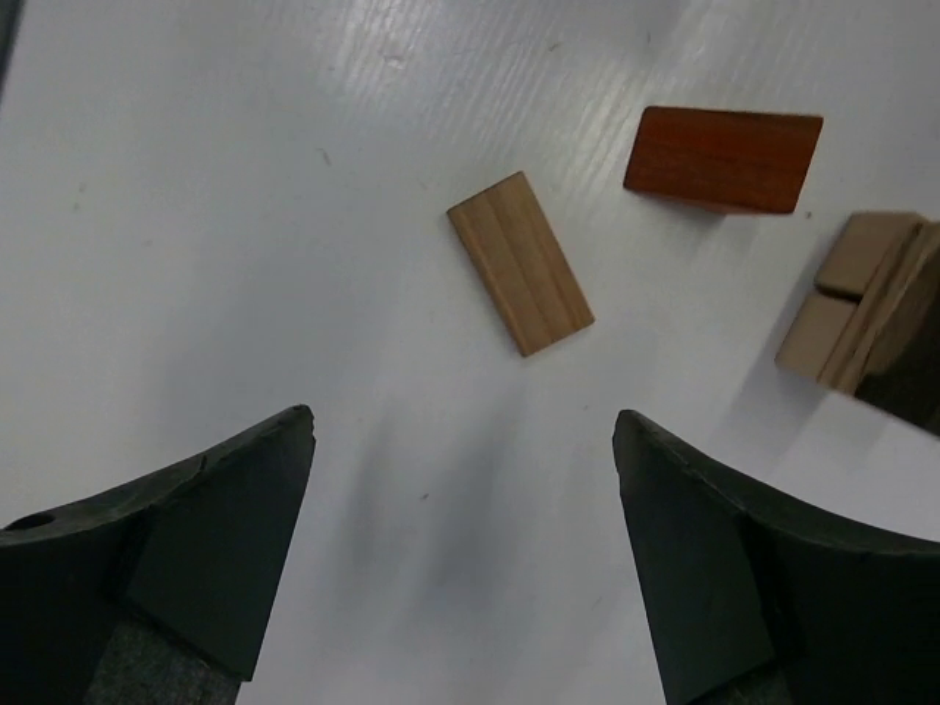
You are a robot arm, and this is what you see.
Query: To bring the tan block at 520,263 to the red wedge, is the motion to the right or to the left in the image?
Result: Right
Query: Is the red wedge too wide to fit between gripper fingers opened all the way to 0.7 in? True or false?
Result: True
Query: If the fingers spread to 2 in, is the tan block at 520,263 too wide for them? True or false?
Result: False
